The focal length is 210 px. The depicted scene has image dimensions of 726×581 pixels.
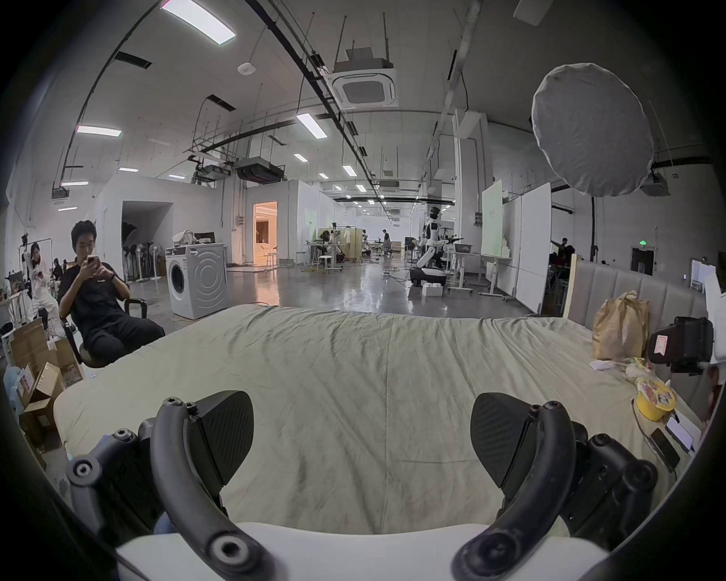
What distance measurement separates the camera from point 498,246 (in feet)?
10.859

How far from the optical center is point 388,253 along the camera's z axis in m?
6.871

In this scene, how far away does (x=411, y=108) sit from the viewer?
4.496 m

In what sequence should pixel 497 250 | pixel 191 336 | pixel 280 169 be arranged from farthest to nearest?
pixel 280 169 > pixel 497 250 > pixel 191 336

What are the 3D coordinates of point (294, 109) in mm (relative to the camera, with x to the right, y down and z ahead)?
(-1599, -4224, 3671)

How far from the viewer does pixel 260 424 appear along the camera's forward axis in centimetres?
34.4

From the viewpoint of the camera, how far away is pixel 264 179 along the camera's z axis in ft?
19.809

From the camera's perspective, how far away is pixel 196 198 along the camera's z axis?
5147mm

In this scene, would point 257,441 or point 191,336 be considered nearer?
point 257,441

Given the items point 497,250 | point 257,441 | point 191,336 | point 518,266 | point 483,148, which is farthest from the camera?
point 483,148

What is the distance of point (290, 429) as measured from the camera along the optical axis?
0.344m

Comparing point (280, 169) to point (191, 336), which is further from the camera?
point (280, 169)

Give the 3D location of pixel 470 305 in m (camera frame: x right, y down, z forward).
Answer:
(1.589, 0.204, 2.927)

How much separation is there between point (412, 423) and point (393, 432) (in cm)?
4.8

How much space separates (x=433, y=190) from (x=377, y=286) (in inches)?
183.82

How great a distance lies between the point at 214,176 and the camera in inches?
210.76

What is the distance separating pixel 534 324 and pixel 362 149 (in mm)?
7603

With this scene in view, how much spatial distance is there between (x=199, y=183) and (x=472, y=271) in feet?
29.311

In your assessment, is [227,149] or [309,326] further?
[227,149]

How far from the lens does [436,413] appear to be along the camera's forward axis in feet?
1.301

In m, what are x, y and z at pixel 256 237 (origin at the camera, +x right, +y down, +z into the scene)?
(-3.716, -1.885, 6.759)

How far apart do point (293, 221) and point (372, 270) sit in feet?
10.366

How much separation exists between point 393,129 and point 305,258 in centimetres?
511.3
